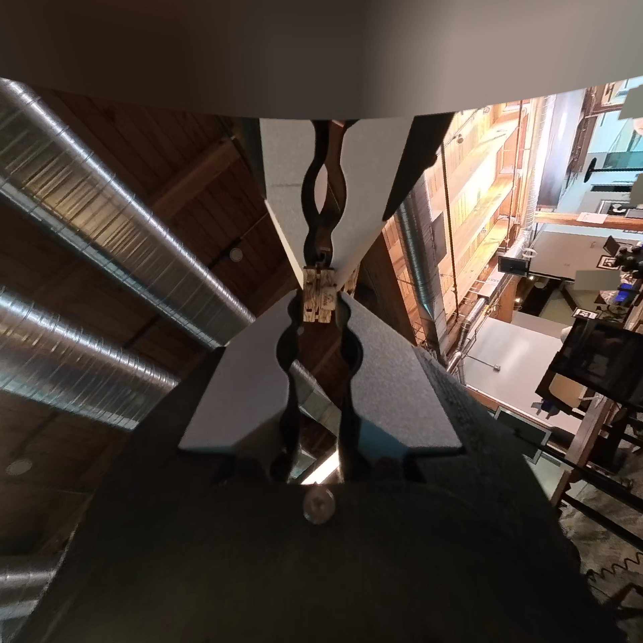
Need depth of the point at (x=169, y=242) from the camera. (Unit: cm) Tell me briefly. From where the picture was taken, the point at (x=169, y=242) is about 170 cm away.
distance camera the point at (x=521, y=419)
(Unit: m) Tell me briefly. Seen from the camera, the point at (x=521, y=419) lies at a depth of 1.81 m.
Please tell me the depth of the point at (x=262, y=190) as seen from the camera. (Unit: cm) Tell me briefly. In this image, the depth of the point at (x=262, y=190) is roughly 13 cm.
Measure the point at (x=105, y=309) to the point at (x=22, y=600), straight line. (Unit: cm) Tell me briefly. The real-world distance between the point at (x=105, y=309) and the point at (x=22, y=600) is approximately 191 cm.
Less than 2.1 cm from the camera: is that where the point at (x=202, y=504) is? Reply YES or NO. NO
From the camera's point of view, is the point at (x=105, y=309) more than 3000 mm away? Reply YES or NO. NO
